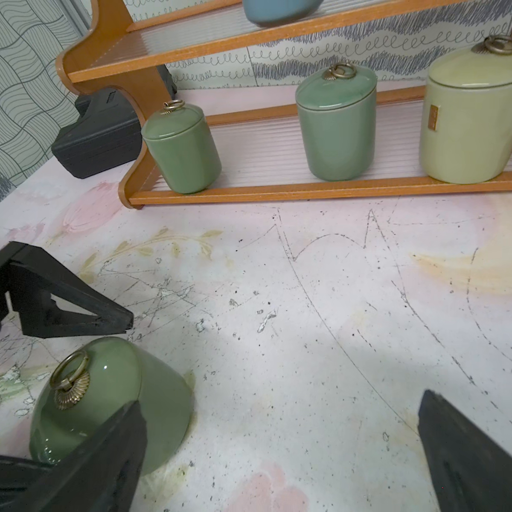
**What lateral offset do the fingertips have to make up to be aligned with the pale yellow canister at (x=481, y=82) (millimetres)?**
Right: 150 millimetres

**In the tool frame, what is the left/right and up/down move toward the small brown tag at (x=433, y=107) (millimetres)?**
Right: 130 millimetres; up: 80 millimetres

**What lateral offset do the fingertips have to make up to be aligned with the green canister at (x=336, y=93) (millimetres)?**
Right: 50 millimetres

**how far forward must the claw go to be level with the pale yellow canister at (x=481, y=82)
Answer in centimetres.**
18.4 centimetres

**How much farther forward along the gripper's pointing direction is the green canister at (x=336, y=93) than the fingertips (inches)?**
9.2 inches

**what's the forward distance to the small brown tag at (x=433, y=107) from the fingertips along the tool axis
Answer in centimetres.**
21.1 centimetres

